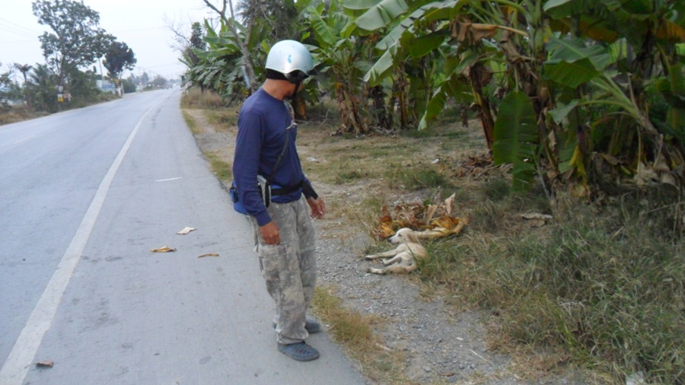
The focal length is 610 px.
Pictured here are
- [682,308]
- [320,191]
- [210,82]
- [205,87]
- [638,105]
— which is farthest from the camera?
[205,87]

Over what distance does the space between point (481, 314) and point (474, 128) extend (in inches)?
410

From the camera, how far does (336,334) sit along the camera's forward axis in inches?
172

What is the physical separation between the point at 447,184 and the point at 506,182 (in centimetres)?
100

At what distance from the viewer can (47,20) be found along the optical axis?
65688 millimetres

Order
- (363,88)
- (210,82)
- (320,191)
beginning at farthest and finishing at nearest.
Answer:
(210,82)
(363,88)
(320,191)

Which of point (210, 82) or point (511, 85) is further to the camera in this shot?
point (210, 82)

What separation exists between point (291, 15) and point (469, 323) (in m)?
11.7

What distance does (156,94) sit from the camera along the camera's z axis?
253 ft

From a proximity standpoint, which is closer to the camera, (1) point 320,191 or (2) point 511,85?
(2) point 511,85

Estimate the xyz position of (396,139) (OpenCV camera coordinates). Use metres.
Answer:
(1.24, -1.23, 14.10)

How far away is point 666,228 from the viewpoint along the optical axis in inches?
193

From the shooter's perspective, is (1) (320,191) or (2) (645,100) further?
(1) (320,191)

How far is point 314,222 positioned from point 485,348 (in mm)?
3848

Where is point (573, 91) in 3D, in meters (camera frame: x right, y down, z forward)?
(2.37, -1.03, 6.23)

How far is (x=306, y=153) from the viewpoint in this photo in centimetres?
1360

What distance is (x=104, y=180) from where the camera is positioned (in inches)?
450

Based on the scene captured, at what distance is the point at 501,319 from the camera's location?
14.1ft

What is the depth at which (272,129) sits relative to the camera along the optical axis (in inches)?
149

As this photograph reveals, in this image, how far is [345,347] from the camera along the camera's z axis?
420cm

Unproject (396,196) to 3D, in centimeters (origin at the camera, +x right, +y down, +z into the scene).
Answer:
(72, 6, 818)

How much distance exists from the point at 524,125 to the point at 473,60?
1.14 m

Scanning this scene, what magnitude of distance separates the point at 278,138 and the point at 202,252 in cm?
314
